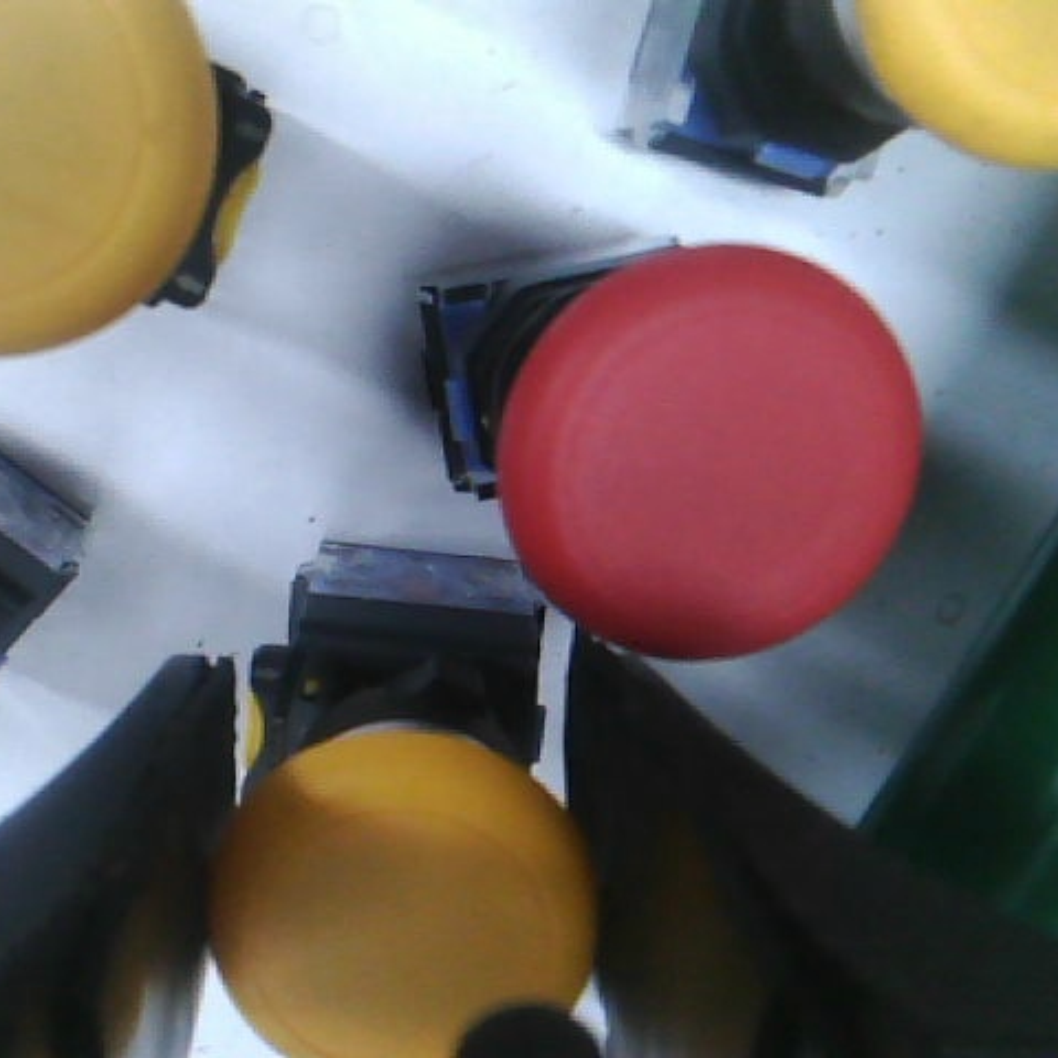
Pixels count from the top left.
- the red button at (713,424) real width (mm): 38
